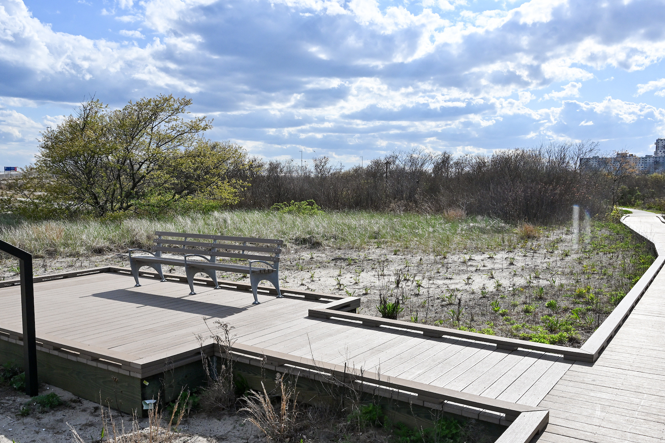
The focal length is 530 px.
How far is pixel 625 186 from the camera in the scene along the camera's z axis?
148ft

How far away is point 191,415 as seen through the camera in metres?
4.29

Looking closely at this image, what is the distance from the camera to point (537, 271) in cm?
1065

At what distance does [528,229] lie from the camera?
16884mm

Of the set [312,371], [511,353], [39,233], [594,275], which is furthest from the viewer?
[39,233]

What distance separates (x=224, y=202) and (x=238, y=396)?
16950 millimetres

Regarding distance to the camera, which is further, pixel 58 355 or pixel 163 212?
pixel 163 212

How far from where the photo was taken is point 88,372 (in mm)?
4509

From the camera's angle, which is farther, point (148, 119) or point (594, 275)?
point (148, 119)

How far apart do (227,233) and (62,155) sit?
257 inches

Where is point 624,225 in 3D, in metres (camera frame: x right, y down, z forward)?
(11.57, 0.20, 22.11)

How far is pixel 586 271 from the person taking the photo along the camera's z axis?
1069 cm

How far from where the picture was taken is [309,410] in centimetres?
414

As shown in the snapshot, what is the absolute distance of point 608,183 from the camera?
38.1 meters

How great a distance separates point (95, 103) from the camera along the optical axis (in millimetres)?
17700

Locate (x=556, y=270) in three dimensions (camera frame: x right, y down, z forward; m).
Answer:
(4.45, 0.99, 10.94)

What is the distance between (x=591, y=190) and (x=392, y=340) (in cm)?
2592

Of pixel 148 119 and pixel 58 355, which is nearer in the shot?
pixel 58 355

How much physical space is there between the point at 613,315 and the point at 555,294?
236cm

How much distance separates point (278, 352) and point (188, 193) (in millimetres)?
16671

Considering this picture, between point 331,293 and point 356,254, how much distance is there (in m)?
5.34

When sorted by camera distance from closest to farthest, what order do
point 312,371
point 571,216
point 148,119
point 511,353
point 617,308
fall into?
point 312,371 → point 511,353 → point 617,308 → point 148,119 → point 571,216

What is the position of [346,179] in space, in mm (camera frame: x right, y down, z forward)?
(728, -2190, 28602)
